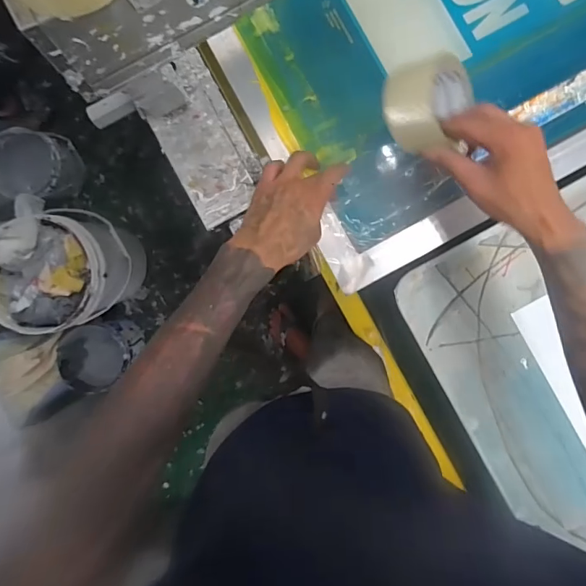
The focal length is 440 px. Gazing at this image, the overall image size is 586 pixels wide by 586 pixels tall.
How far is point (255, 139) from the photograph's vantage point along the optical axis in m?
0.55

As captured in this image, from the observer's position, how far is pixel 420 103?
15.52 inches

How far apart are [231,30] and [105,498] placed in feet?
1.73

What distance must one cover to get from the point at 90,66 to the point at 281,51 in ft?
0.96

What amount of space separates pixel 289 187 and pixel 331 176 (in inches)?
2.31

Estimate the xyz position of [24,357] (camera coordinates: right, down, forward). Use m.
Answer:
(-0.729, 0.156, 1.270)

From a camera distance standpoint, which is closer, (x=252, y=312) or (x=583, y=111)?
(x=583, y=111)

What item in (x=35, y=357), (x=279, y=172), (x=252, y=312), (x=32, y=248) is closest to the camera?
(x=279, y=172)

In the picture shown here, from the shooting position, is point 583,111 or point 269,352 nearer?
point 583,111

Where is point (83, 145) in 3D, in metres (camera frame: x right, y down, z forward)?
(-0.746, -0.542, 1.517)

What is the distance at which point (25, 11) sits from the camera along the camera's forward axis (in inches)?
11.05

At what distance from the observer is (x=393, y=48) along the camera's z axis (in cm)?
62.6

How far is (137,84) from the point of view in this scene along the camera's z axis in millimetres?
426

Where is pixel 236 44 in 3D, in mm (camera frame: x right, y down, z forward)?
(-75, -334, 533)

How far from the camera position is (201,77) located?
53.8 cm

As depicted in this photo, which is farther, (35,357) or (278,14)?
(35,357)

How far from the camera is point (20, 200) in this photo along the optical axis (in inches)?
45.08

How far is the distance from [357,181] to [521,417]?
36.8cm

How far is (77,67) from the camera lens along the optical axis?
0.35 m

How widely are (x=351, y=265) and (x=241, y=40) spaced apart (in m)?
0.34

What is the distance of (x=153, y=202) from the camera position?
1.54m

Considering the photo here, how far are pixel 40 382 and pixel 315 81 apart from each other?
1184mm

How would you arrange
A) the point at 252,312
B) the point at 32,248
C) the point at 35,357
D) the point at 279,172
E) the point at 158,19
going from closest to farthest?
the point at 158,19 < the point at 279,172 < the point at 32,248 < the point at 35,357 < the point at 252,312
